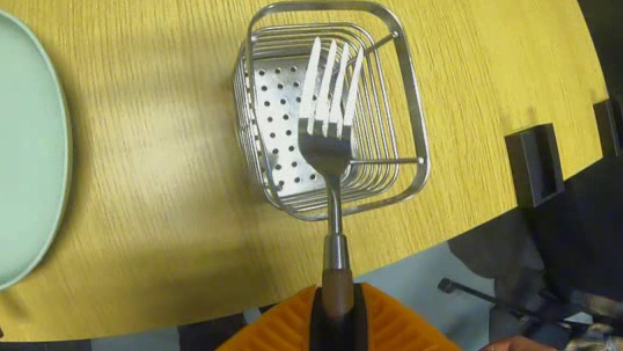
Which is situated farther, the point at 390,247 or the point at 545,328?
the point at 545,328

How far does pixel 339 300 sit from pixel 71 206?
7.43 inches

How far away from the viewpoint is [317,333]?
111 millimetres

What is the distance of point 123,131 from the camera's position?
0.219 metres

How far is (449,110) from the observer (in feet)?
0.963

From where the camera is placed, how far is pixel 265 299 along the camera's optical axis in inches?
9.83

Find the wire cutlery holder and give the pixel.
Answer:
(278, 119)

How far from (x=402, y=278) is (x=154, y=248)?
1053 mm

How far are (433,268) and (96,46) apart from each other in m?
1.210

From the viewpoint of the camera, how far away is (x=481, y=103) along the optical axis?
0.305 m

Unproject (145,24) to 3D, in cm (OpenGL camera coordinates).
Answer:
(-11.9, 11.5, -22.0)

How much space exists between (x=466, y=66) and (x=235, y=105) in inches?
8.09

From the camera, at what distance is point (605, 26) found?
1.741 feet

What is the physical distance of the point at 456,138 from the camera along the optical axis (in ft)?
0.972

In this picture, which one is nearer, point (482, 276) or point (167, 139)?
point (167, 139)

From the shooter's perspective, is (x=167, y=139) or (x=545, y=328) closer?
(x=167, y=139)

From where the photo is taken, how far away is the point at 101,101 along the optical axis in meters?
0.214

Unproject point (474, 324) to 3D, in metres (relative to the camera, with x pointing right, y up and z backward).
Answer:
(0.610, -0.693, -1.251)
